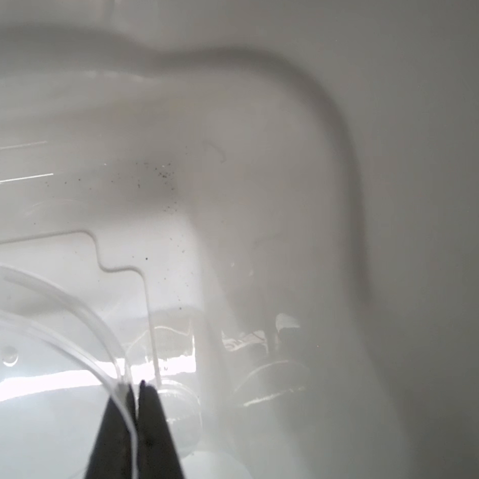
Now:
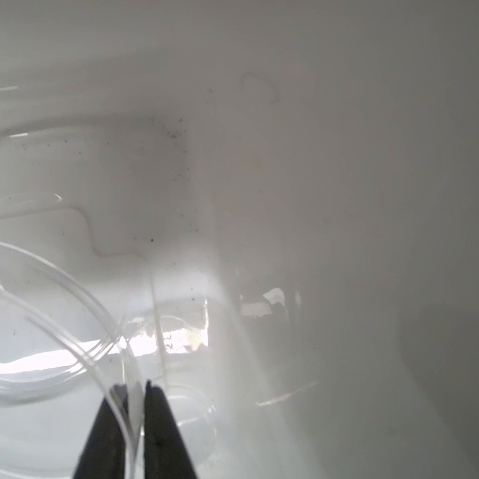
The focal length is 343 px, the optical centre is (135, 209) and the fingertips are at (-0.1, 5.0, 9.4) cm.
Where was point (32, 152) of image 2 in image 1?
[53, 188]
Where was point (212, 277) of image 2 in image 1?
[195, 290]
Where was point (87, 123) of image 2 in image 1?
[95, 166]
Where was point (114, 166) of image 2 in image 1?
[116, 199]
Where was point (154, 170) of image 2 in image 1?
[148, 202]
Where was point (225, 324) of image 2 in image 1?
[207, 331]
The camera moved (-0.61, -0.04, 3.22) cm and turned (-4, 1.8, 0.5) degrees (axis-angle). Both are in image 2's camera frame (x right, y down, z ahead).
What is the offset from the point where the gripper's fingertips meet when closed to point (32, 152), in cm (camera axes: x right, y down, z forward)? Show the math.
Same point in image 1: (53, 188)
Lens distortion: small, but non-square pixels can throw off triangulation
Depth by eye ~ 12.4 cm
Right of the camera ~ -3.7 cm
Down from the camera ~ -1.9 cm
From the fingertips = (right, down, depth) - fingertips = (-3.7, -1.9, 12.4) - (-0.1, 5.0, 9.4) = (-3.6, -6.9, 3.0) cm
Is that point where the fingertips would close? no
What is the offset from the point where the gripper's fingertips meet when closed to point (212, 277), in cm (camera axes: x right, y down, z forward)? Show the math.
Same point in image 1: (195, 290)
Lens distortion: small
Corrected for the turn = (195, 290) rotated by (4, -1.8, -0.5) degrees = (184, 264)
Disparity in x = 184 - 212 = -28 px
Pixels from centre = 184 - 135 = 49 px
Depth = (focal length * move right - pixels from centre * move ahead) / disparity = (343 * (-0.61) - 49 * 3.22) / (-28) = (-209.23 - 157.78) / (-28) = -367.01 / (-28) = 13.1 cm
Right of the camera ~ 2.9 cm
Down from the camera ~ 2.4 cm
From the fingertips = (right, down, depth) - fingertips = (2.9, 2.4, 13.1) - (-0.1, 5.0, 9.4) = (3.0, -2.6, 3.7) cm
Is that point where the fingertips would close? no
